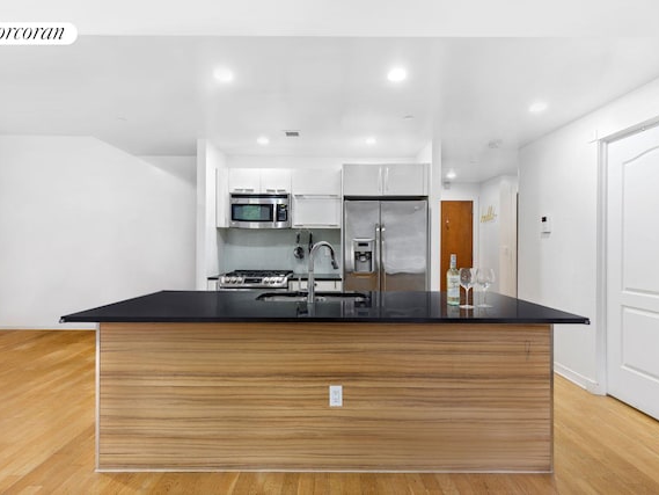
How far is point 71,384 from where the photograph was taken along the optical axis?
11.8 feet

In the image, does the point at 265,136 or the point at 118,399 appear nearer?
the point at 118,399

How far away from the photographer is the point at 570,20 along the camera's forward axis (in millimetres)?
2545

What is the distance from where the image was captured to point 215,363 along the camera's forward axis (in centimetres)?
222

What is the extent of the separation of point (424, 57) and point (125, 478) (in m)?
2.97

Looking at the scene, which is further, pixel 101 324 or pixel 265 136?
pixel 265 136

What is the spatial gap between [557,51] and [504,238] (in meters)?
5.12

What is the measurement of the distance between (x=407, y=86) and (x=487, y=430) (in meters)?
2.43

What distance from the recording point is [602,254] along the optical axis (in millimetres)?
3659

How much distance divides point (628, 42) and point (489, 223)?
544 cm

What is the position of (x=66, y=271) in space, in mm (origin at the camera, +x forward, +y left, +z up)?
(5746, 3535, -326)

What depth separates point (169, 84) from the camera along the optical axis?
3.29 metres

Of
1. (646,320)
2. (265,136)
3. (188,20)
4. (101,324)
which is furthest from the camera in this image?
(265,136)

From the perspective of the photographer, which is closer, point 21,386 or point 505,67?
point 505,67

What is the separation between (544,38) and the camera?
2550 mm

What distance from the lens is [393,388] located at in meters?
2.23

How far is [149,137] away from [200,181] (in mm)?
797

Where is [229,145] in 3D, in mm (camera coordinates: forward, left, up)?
(5213, 1208, 1235)

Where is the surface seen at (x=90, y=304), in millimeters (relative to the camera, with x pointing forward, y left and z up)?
(5802, 3236, -769)

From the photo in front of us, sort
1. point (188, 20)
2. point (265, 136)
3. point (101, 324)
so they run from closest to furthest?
point (101, 324)
point (188, 20)
point (265, 136)

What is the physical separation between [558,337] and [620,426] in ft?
4.68

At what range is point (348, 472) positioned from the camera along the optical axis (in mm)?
2231

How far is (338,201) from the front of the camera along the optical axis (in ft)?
17.3
